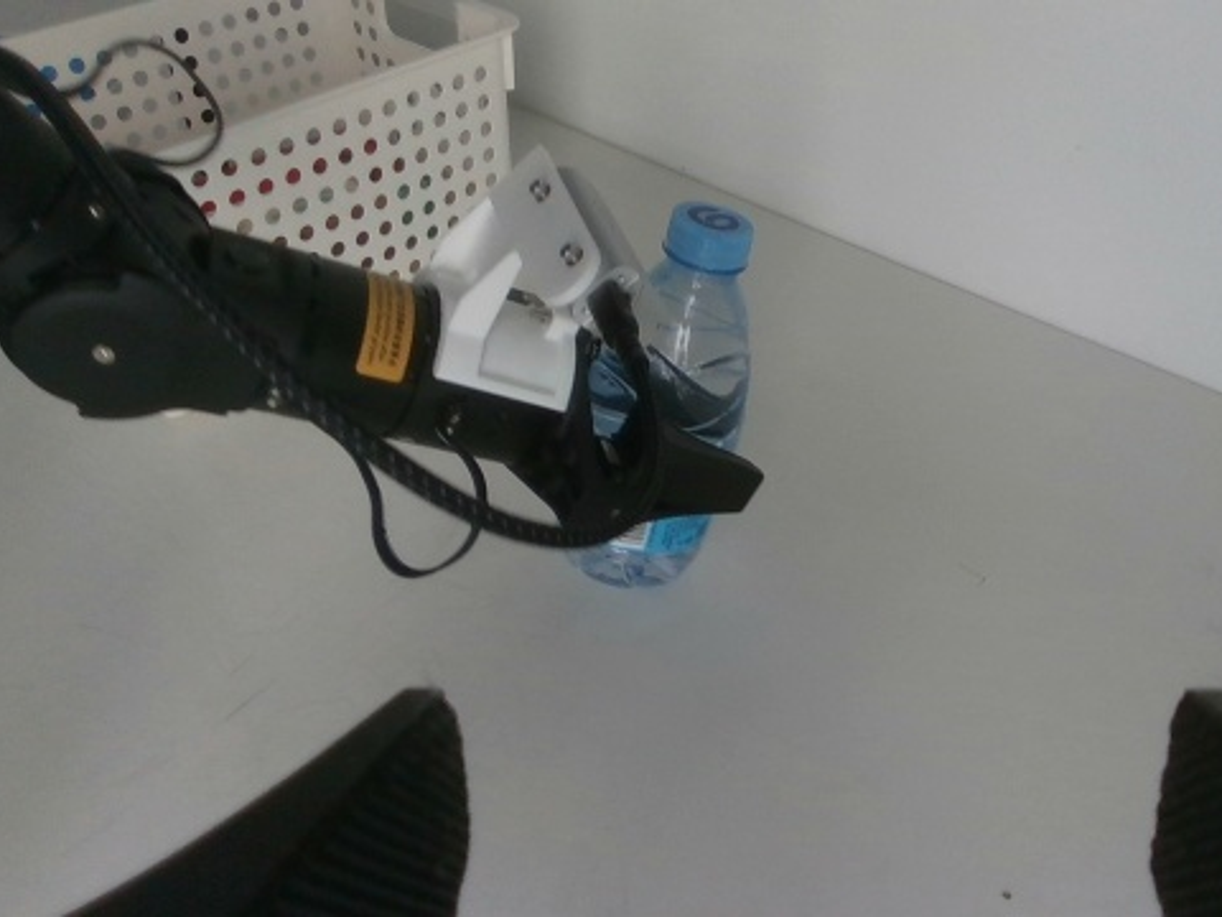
Question: Please check if the blue cap's width goes beyond 2 centimeters. Reply YES or NO.
Answer: YES

